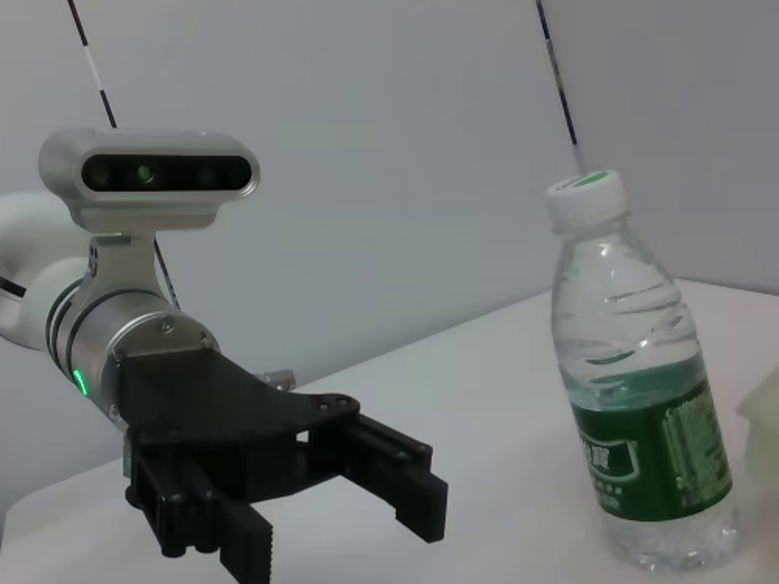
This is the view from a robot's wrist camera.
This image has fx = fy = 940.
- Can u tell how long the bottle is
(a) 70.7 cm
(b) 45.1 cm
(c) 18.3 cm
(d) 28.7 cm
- c
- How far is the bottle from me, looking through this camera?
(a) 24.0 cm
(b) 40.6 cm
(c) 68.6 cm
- b
